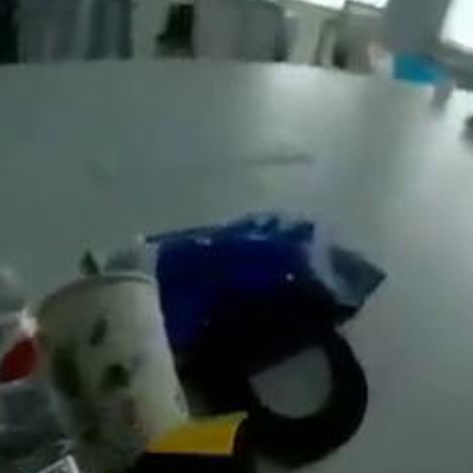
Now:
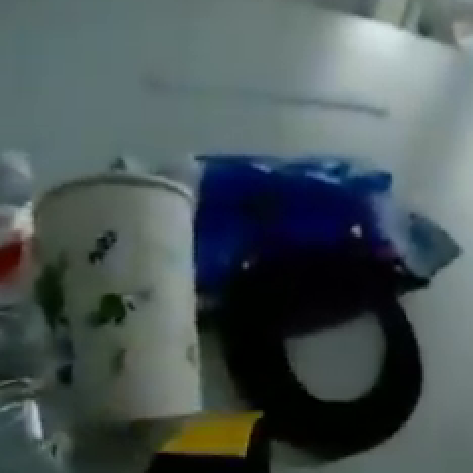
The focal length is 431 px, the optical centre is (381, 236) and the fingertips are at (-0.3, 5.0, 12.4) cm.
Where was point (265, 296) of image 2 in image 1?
[227, 345]
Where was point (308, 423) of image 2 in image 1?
[278, 439]
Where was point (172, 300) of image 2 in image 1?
[157, 362]
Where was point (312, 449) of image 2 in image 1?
[283, 461]
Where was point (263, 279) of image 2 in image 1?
[222, 332]
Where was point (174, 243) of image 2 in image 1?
[149, 319]
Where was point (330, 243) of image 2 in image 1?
[270, 291]
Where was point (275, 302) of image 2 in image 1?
[236, 348]
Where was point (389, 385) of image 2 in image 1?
[338, 400]
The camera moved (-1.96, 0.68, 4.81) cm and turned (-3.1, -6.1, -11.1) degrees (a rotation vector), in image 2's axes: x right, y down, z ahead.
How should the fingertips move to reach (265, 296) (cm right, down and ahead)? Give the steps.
Match in image 1: (227, 345)
Lens distortion: too large to triangulate
Depth by eye ~ 21.2 cm
Right of the camera ~ -5.9 cm
Down from the camera ~ 3.1 cm
Offset = (right, down, depth) - fingertips = (-5.9, 3.1, 21.2) - (-0.3, 5.0, 12.4) = (-5.6, -1.9, 8.8) cm
Between the fingers? no
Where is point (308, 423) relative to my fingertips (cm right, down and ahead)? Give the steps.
Match in image 1: (278, 439)
Lens distortion: too large to triangulate
Depth by eye ~ 17.2 cm
Right of the camera ~ -3.2 cm
Down from the camera ~ 8.1 cm
Offset = (right, down, depth) - fingertips = (-3.2, 8.1, 17.2) - (-0.3, 5.0, 12.4) = (-2.9, 3.1, 4.8) cm
Between the fingers? no
